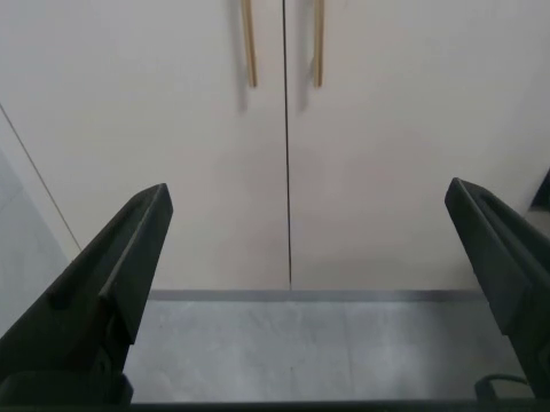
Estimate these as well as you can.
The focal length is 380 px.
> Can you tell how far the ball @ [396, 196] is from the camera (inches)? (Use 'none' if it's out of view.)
none
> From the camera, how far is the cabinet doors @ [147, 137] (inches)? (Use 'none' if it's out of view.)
20.7
